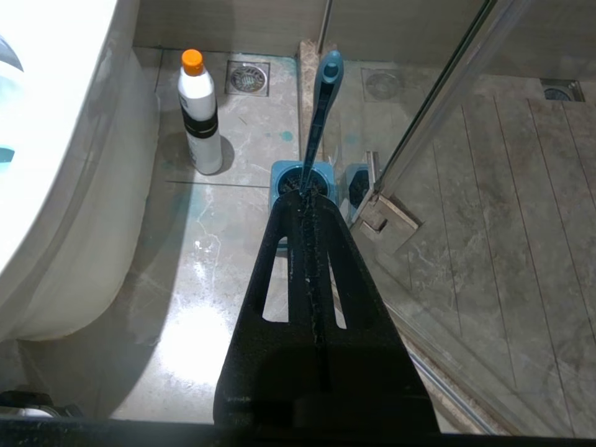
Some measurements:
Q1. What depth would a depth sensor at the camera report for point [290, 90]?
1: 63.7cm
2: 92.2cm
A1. 2

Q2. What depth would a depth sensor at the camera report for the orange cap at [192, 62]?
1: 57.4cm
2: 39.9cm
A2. 1

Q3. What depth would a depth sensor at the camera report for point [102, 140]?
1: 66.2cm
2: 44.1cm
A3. 2

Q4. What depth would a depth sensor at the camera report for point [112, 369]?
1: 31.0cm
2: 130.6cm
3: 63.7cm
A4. 3

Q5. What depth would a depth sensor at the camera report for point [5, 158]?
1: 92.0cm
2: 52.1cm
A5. 2

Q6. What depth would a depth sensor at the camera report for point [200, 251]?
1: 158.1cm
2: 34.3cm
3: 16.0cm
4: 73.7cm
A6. 4

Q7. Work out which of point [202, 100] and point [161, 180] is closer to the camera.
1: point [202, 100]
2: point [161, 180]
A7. 1

